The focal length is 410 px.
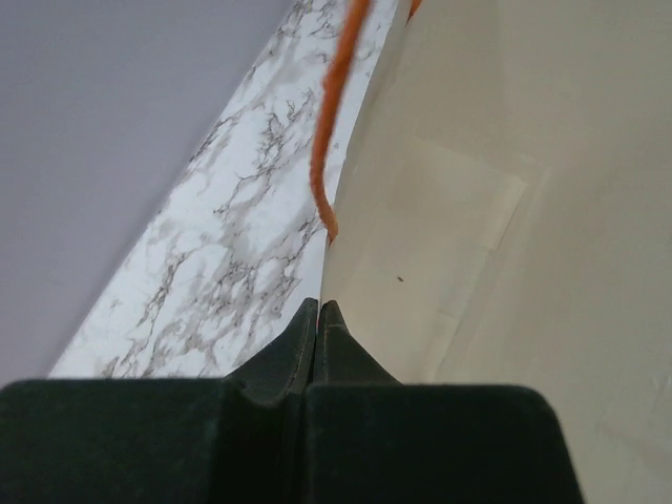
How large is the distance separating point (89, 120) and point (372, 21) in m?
0.36

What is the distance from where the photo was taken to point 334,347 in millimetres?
97

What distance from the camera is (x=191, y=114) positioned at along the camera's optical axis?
529mm

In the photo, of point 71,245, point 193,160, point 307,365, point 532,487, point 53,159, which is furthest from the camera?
point 193,160

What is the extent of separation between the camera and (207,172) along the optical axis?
532 millimetres

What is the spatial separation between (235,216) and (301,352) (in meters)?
0.42

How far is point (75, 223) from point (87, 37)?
0.641 ft

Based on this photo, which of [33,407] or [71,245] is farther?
[71,245]

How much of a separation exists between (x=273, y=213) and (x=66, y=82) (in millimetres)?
238

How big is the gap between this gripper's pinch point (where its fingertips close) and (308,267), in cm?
30.1

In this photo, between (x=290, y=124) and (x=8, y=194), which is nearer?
(x=8, y=194)

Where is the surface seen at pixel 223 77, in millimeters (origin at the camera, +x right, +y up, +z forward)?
(-154, 239, 544)

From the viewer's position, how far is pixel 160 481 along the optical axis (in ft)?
0.10

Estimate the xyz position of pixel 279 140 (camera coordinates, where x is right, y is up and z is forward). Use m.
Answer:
(-0.074, 0.146, 0.514)

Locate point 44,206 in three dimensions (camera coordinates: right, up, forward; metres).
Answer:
(-0.308, 0.053, 0.426)

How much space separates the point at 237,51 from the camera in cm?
54.7

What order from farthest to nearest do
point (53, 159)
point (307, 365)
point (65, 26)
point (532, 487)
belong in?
point (53, 159) → point (65, 26) → point (307, 365) → point (532, 487)

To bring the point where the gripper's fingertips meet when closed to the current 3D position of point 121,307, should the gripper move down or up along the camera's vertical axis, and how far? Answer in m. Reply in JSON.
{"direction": "down", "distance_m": 0.043}

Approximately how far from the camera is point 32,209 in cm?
41.7

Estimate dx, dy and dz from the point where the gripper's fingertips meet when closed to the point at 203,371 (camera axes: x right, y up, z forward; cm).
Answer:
(-14.2, -10.6, 29.8)

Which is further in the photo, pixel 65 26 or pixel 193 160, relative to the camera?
pixel 193 160

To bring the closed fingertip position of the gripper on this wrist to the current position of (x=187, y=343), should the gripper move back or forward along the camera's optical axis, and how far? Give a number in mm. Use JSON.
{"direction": "forward", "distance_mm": 314}

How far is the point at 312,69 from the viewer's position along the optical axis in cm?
53.3

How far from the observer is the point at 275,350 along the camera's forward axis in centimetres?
9.6

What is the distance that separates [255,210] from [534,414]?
1.567ft

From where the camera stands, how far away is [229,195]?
20.08 inches

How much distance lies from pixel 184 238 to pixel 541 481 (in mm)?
524
